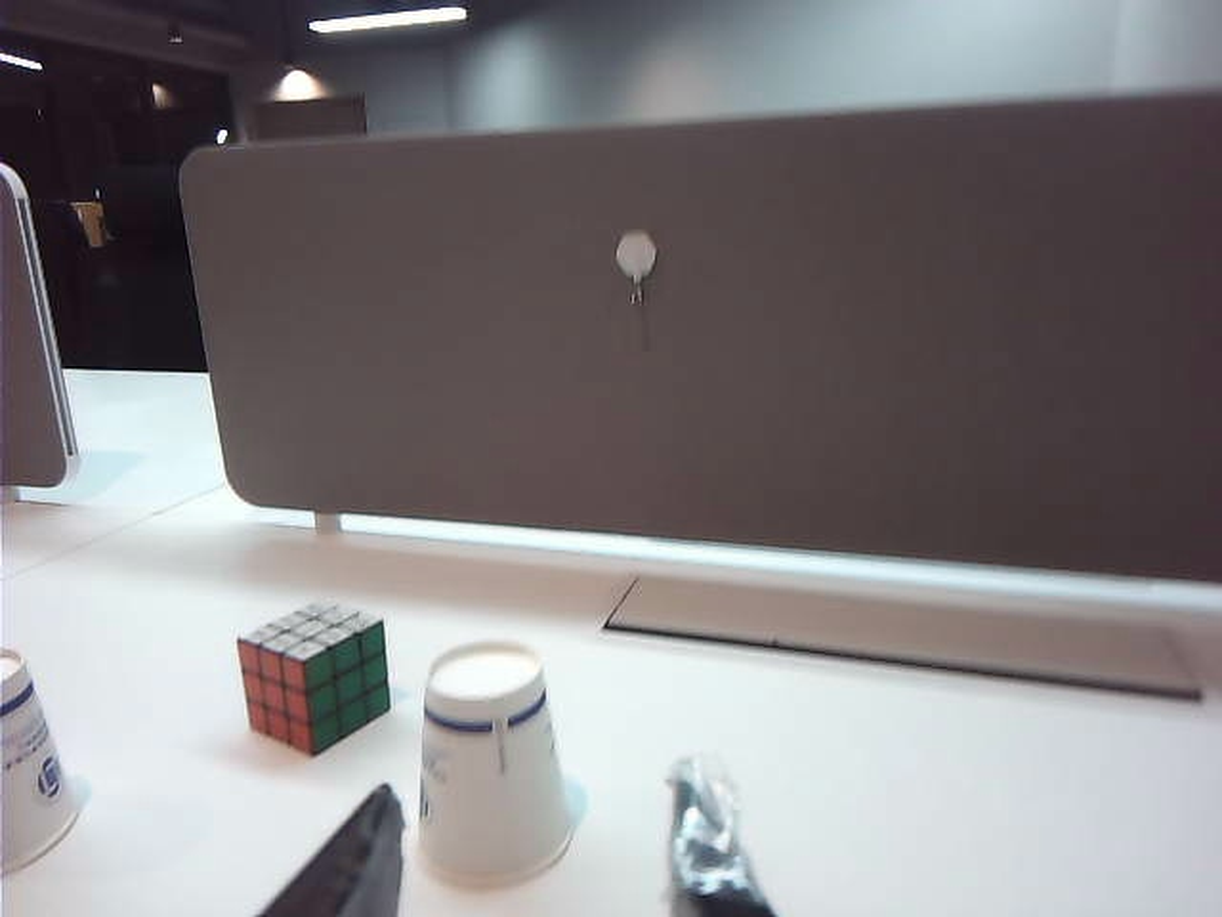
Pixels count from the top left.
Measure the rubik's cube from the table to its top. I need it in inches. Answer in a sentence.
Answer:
I'd say 2.4 in.
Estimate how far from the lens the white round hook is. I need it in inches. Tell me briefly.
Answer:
Approximately 25.9 in.
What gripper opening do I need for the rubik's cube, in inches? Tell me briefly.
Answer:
Just about 3.1 in.
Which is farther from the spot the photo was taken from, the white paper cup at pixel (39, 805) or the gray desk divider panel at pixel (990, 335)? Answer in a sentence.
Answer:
The gray desk divider panel is further away.
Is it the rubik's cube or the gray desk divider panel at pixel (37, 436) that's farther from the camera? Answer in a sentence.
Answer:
The gray desk divider panel is the more distant one.
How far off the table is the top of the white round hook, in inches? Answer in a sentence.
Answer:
Its top is 10.5 in up.
